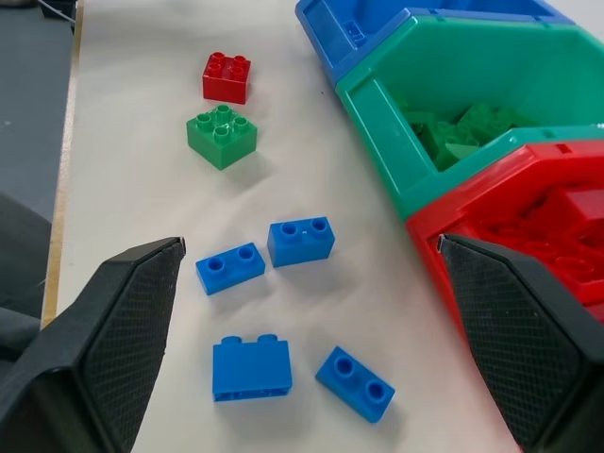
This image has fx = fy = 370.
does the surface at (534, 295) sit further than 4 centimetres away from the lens Yes.
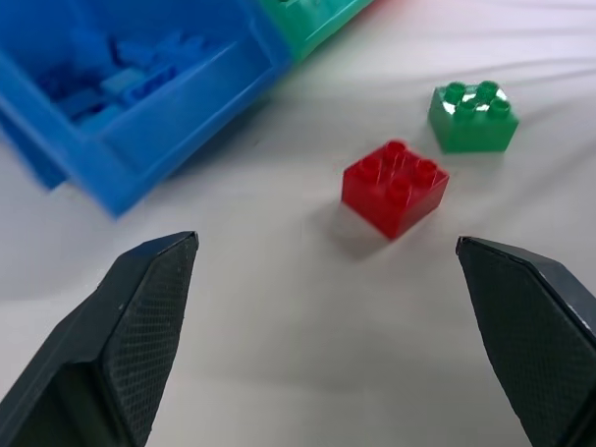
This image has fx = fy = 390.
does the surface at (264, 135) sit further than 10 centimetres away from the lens Yes.
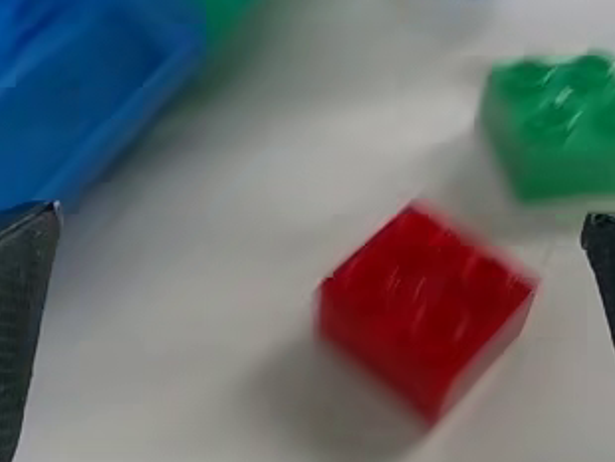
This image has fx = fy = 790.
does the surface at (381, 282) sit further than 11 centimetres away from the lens Yes.
